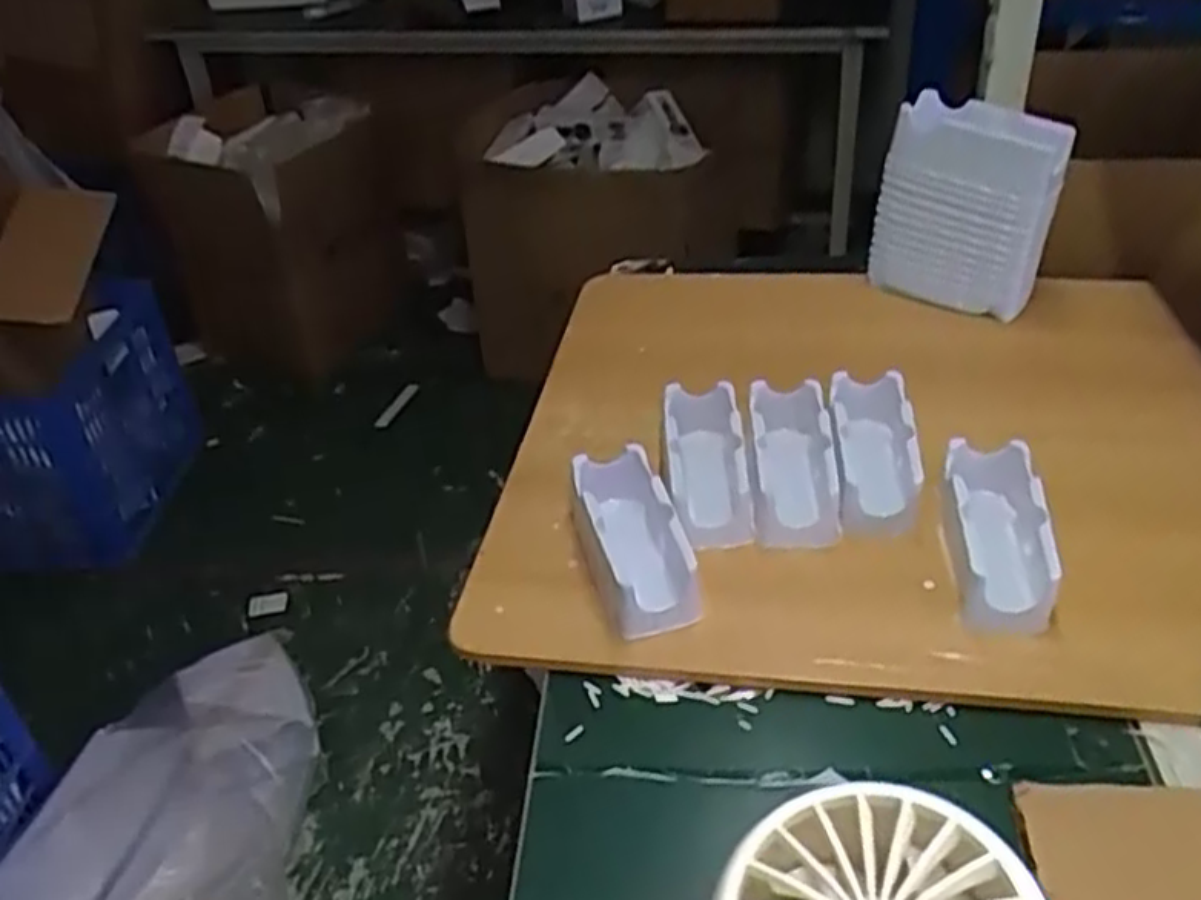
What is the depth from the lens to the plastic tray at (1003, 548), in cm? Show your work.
Opposite edges: (962, 437), (1004, 632)
True size parallel to the image plane ≈ 15.4 cm
Size in pixels = √((1004 − 962)² + (632 − 437)²) = 199 px
Focal length ≈ 990 px
Distance = focal length × true size ÷ size in pixels = 990 × 15.4 ÷ 199 = 76.6 cm
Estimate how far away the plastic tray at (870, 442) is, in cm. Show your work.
Opposite edges: (884, 373), (901, 532)
True size parallel to the image plane ≈ 13.7 cm
Size in pixels = √((901 − 884)² + (532 − 373)²) = 160 px
Distance = focal length × true size ÷ size in pixels = 990 × 13.7 ÷ 160 = 84.8 cm
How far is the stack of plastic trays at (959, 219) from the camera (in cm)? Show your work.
Opposite edges: (994, 105), (939, 306)
True size parallel to the image plane ≈ 22.1 cm
Size in pixels = √((994 − 939)² + (306 − 105)²) = 208 px
Distance = focal length × true size ÷ size in pixels = 990 × 22.1 ÷ 208 = 105.2 cm
